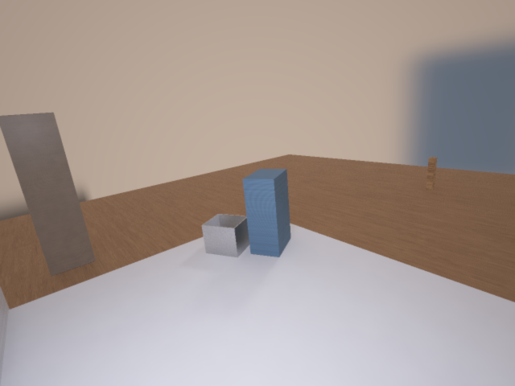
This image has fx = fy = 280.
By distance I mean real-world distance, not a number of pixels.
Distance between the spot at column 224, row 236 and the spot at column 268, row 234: 13.4 cm
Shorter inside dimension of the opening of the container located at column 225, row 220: 9.6 cm
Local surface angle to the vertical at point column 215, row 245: 0°
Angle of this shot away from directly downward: 74°
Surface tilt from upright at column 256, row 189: 0°
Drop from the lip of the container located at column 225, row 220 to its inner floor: 9.5 cm
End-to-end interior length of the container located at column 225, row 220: 11.1 cm
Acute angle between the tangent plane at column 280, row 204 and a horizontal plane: 90°
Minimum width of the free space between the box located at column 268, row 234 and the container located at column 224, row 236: 2.8 cm
